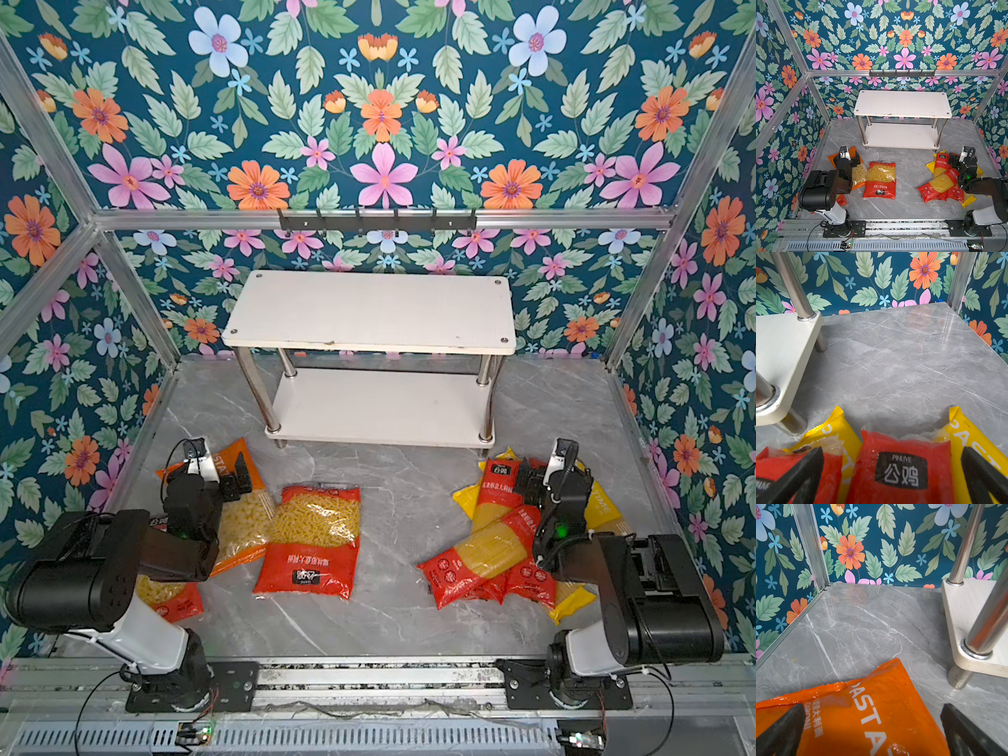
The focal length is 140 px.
end effector line-up move for the orange bag located at column 855, row 723 (centimetres; count right and down as positive): [-1.4, 2.5]
camera range to the orange bag located at column 855, row 723 (centimetres): 11.3
